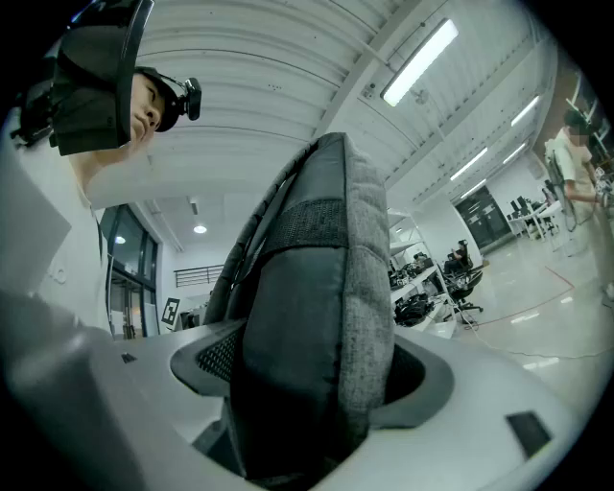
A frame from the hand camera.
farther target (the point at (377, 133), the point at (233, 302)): The point at (377, 133).
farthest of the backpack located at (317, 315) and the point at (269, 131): The point at (269, 131).
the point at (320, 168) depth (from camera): 11 centimeters.
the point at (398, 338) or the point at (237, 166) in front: The point at (398, 338).
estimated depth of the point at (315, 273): 8 centimeters.
